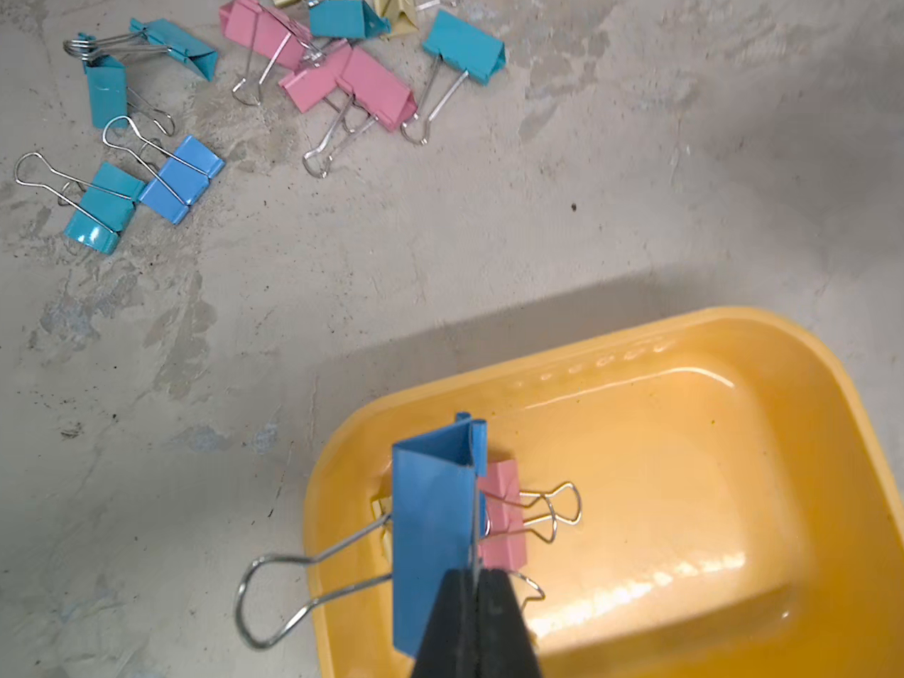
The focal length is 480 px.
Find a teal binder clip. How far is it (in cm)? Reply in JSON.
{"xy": [339, 19], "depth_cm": 29.8}
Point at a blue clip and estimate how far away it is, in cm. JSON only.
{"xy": [192, 52], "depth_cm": 31.4}
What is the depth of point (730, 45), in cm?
31.2
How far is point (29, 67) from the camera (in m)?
0.339
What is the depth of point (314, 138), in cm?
31.5
